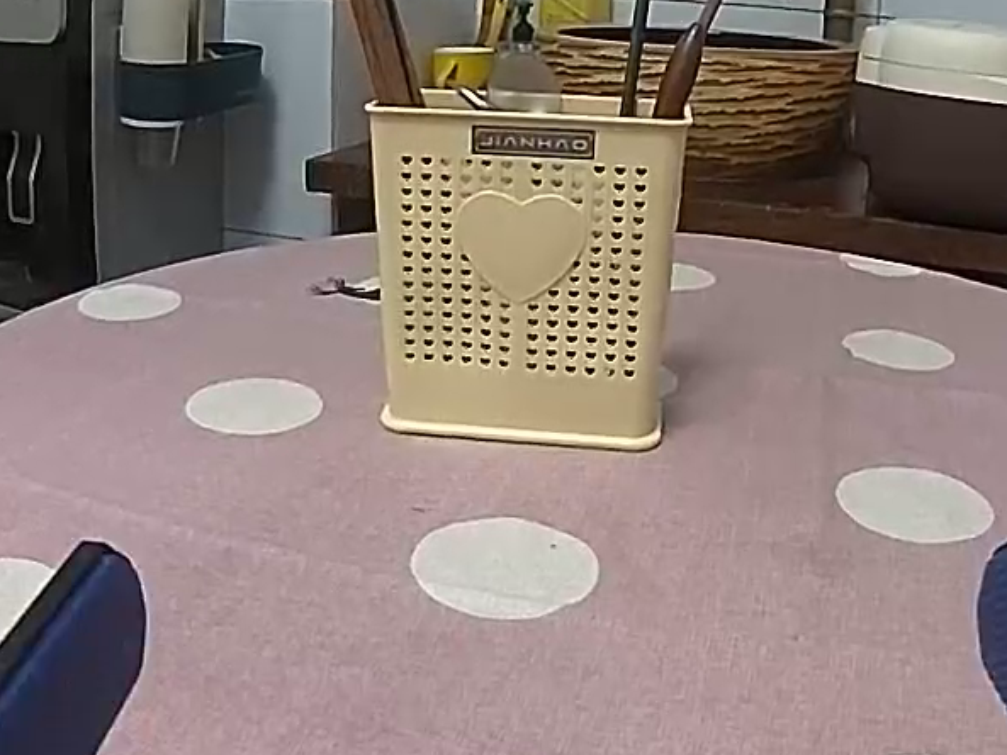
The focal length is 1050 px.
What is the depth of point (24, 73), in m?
1.011
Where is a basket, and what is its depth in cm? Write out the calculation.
Location: (527, 229)
Opposite edges: (380, 256), (670, 278)
Size in pixels = √((670 − 380)² + (278 − 256)²) = 291 px
Actual size ≈ 13.1 cm
Distance from the camera = focal length × actual size / size in pixels = 1050 × 13.1 / 291 = 47.3 cm
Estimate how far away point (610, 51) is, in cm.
107.3
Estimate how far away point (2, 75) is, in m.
1.021
